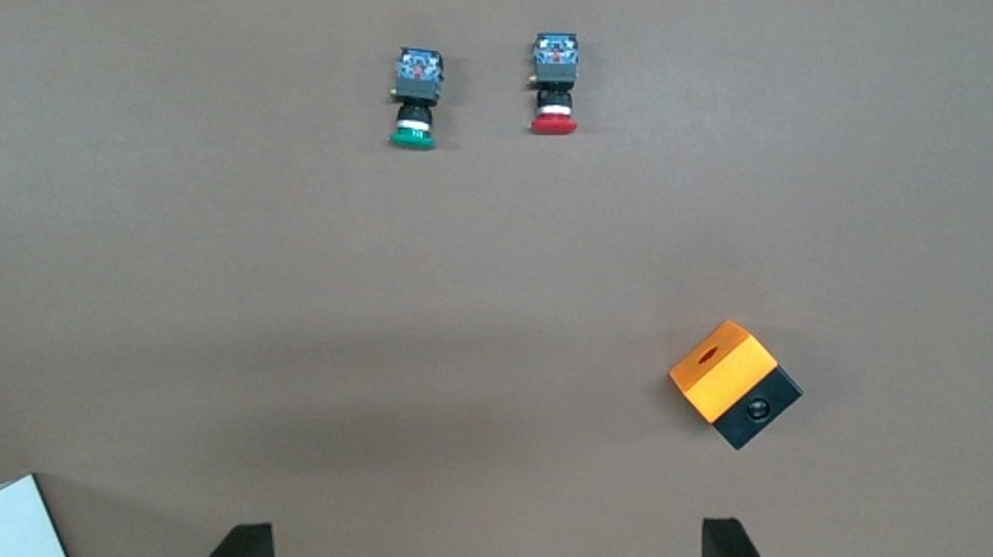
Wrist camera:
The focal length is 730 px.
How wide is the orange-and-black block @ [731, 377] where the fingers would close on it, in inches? 4 inches
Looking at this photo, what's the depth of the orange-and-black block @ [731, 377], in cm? 57 centimetres
